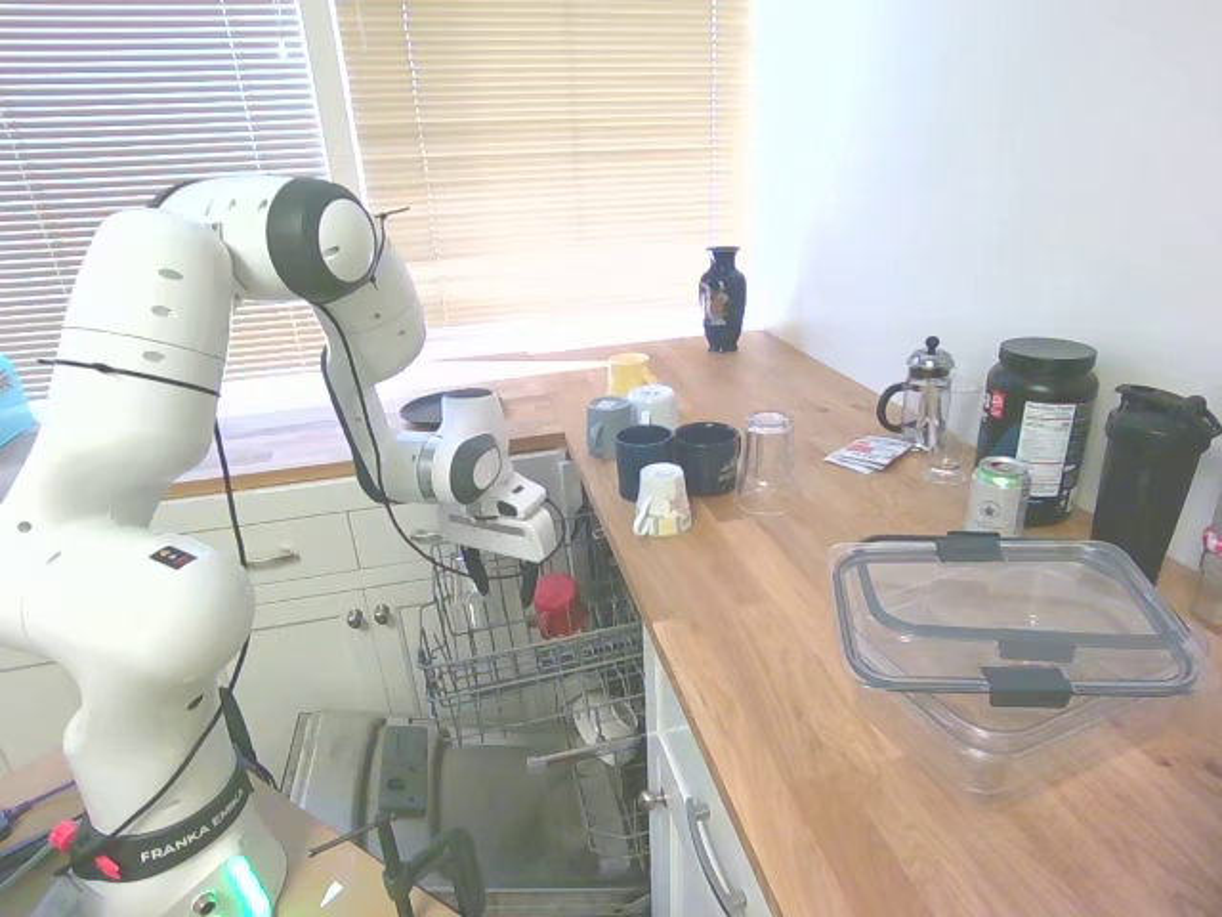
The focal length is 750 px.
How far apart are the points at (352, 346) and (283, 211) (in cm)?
20.9
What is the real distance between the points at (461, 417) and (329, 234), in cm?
40.0
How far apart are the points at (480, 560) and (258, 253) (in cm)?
65.4
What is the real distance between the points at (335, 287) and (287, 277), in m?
0.038
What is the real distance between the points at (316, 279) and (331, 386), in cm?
28.3
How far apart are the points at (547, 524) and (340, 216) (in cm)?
56.4
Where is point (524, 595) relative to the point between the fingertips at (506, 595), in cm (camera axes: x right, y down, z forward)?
3.1, -0.7, -3.7
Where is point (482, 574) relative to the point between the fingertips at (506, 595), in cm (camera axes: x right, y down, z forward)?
-4.0, -3.3, 0.3
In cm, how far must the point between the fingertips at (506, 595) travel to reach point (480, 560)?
6.9
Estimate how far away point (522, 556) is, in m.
1.109
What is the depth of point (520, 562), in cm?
111.7
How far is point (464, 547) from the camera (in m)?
1.164
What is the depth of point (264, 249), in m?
0.614
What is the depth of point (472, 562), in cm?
117.1
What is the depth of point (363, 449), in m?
0.955
